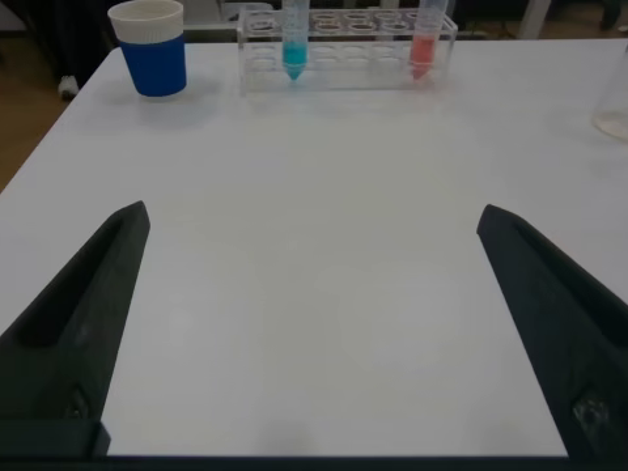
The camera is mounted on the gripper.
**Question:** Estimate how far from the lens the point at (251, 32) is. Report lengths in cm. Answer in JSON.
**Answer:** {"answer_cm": 47.7}

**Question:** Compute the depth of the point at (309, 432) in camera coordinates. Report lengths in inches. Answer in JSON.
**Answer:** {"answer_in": 8.7}

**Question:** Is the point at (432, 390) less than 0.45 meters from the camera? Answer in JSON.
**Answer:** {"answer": true}

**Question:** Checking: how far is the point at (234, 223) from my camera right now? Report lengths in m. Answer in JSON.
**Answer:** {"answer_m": 0.330}

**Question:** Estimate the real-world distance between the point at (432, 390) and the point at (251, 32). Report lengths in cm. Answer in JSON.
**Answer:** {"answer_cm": 42.1}

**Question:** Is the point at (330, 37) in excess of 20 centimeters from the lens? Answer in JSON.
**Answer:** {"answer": true}

